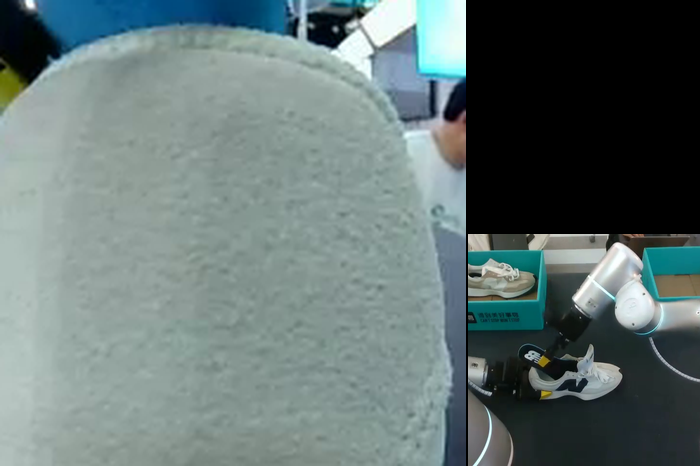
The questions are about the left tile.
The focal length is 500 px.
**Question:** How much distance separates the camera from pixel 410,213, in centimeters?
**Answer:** About 5.4 centimeters.

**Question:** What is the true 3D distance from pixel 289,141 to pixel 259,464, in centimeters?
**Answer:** That's roughly 3.3 centimeters.

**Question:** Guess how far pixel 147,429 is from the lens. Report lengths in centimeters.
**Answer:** Approximately 4.3 centimeters.

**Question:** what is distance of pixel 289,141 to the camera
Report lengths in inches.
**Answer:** Roughly 2.0 inches from the viewpoint.

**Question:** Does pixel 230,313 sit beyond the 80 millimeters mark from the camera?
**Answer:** no

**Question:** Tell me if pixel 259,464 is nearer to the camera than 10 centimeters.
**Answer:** yes

